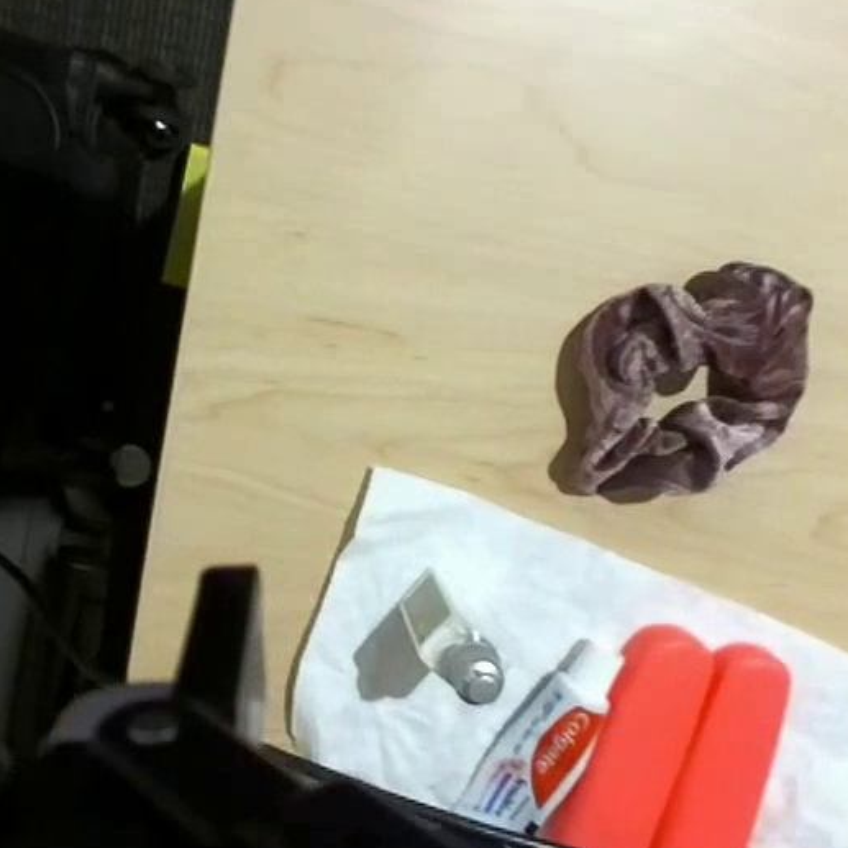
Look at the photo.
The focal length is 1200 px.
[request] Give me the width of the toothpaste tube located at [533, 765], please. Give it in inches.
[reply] Looks like 1.5 in.
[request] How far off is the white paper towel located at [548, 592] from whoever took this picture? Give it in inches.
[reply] 19.5 in, roughly.
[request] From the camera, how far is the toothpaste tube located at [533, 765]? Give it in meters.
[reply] 0.506 m, roughly.
